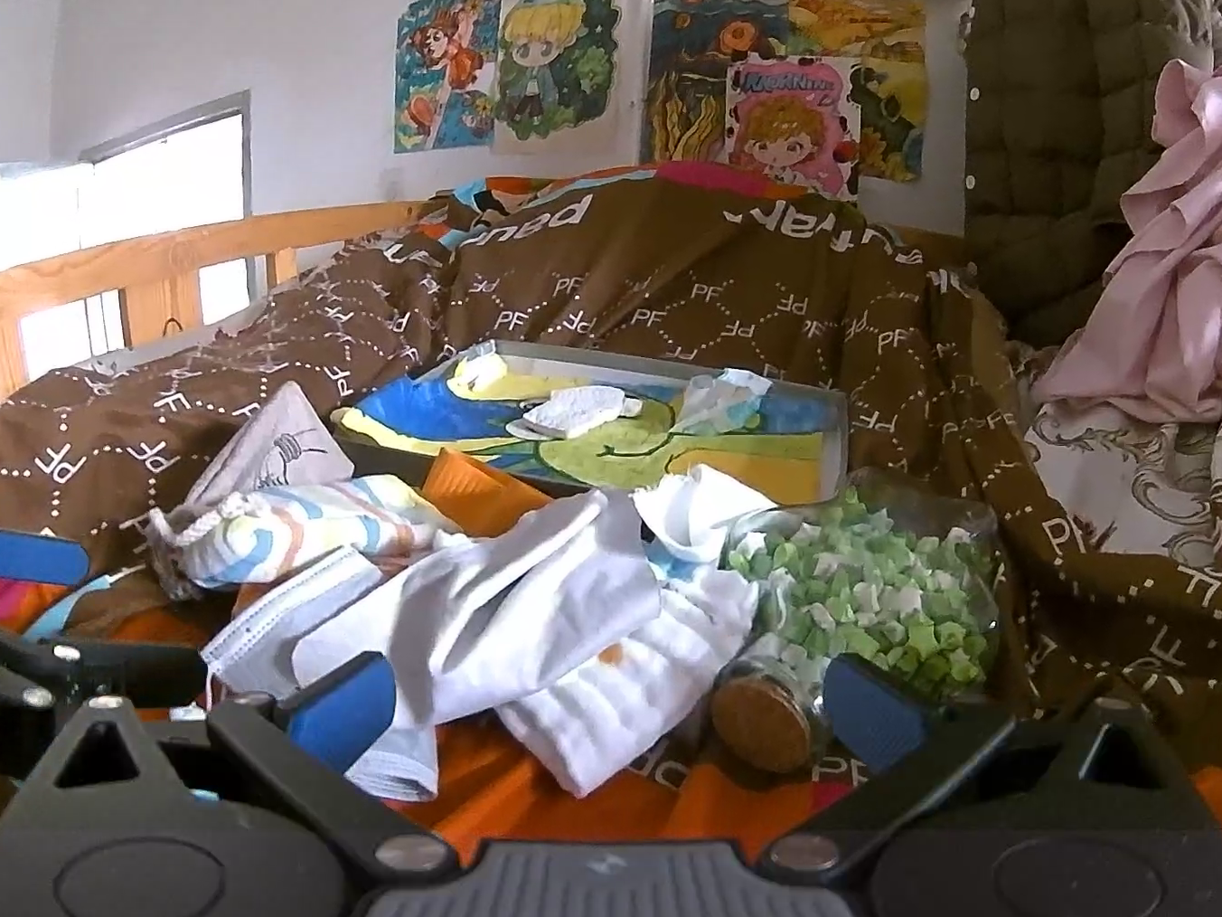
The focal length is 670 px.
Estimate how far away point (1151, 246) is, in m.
0.403
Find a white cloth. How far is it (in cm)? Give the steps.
Pixel: (608, 711)
Edges: (619, 641), (680, 722)
Size in the image = √((680 - 619)² + (722 - 641)²) = 101 px
Actual size ≈ 4.1 cm
Distance = focal length · actual size / size in the image = 670 · 4.1 / 101 = 27.2 cm
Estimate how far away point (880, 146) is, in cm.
102.5
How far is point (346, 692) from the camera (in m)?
0.106
